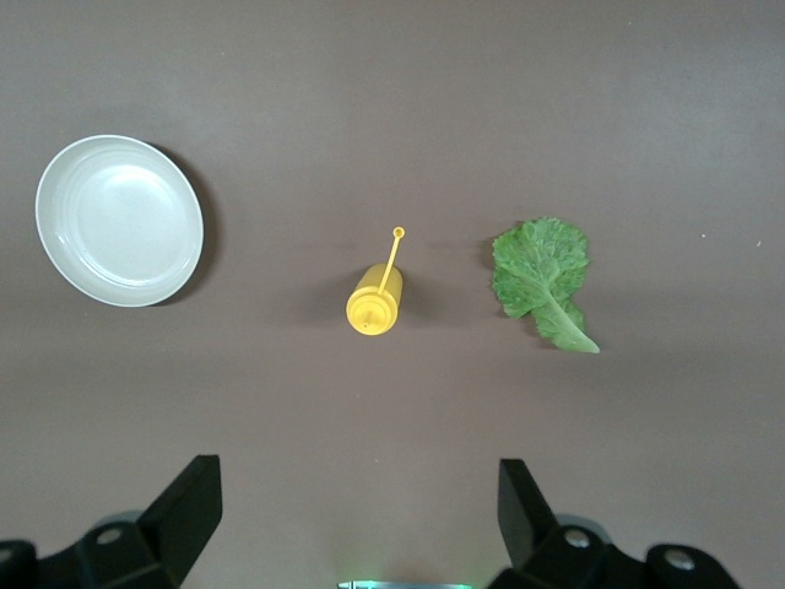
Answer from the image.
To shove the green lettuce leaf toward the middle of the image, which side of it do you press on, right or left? right
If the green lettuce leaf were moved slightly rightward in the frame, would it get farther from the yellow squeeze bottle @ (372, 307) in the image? yes
